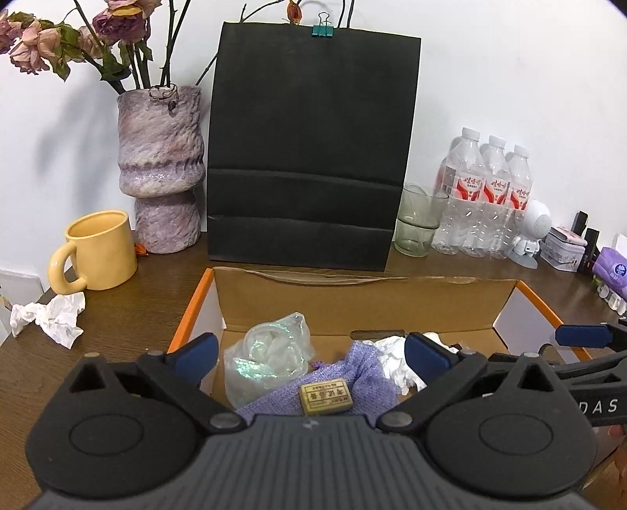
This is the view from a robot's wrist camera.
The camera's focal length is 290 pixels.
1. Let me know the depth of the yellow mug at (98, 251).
0.284 meters
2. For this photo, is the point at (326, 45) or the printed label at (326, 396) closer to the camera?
the printed label at (326, 396)
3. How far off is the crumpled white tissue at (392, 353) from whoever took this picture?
0.231 meters
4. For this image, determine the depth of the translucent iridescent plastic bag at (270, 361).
0.192 meters
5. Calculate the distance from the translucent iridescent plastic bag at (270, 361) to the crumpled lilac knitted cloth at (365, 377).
0.067 meters
